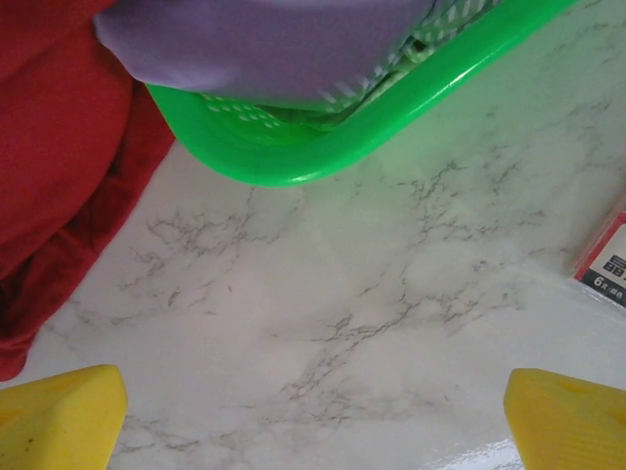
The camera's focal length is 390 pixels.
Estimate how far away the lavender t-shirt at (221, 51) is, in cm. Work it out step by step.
True size ≈ 12.9 cm
Edges: (112, 51), (391, 51)
Size in pixels = 391 - 112 = 279 px
Distance from the camera = focal length × true size / size in pixels = 390 × 12.9 / 279 = 18.0 cm
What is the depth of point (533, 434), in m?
0.08
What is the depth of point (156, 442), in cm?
28.8
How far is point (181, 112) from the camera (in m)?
0.18
